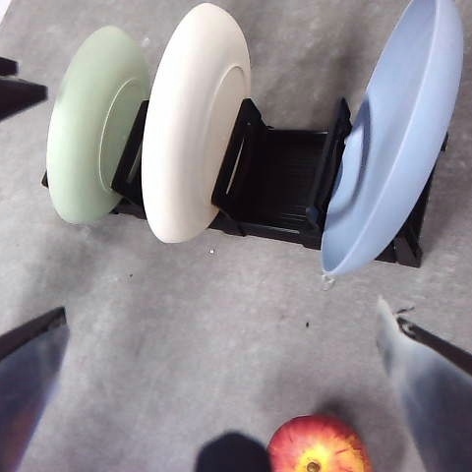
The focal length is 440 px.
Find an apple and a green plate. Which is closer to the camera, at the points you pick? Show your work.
Apple: pixel (318, 446), depth ≈ 29.6 cm
Green plate: pixel (90, 123), depth ≈ 38.7 cm
Compare the depths: 29.6 < 38.7
Closer: apple
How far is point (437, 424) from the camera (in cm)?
10.3
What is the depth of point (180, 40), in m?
0.29
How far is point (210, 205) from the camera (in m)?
0.39
